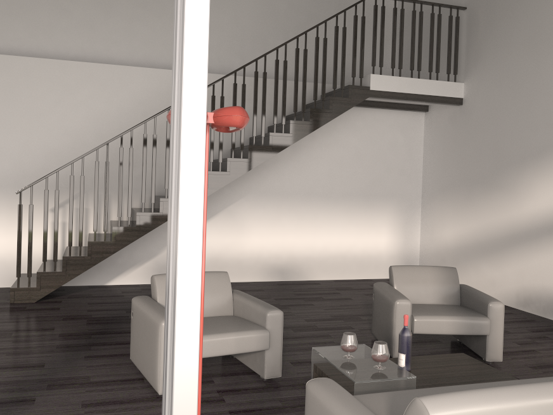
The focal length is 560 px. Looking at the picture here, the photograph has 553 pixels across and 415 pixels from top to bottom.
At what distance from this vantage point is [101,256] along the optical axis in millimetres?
6700

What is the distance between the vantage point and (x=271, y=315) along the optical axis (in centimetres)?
415

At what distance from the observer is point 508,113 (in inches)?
285

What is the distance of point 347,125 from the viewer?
867cm

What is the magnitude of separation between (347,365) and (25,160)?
18.1 ft

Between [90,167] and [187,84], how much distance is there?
675 cm

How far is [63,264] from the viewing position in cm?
657

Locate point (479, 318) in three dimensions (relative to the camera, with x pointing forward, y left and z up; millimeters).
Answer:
(4705, -1687, -917)

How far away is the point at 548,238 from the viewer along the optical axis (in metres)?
6.58

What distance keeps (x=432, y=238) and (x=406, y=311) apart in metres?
4.36

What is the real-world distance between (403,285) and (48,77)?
5.24 meters

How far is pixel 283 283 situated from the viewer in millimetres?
8284

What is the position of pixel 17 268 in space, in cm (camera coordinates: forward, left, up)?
(642, 296, -69)

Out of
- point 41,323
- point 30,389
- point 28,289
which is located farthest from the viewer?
point 28,289

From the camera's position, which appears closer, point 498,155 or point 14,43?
point 498,155

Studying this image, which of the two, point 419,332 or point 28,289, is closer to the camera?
point 419,332

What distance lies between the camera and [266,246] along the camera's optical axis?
8362 mm

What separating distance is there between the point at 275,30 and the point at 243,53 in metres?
0.69

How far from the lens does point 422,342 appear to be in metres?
5.38

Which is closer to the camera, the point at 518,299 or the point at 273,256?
the point at 518,299

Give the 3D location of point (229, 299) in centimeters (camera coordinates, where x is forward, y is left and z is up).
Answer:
(465, 38, -75)

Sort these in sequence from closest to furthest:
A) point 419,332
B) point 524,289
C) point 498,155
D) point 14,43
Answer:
point 419,332 < point 524,289 < point 498,155 < point 14,43

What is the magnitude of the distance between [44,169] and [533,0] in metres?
6.54
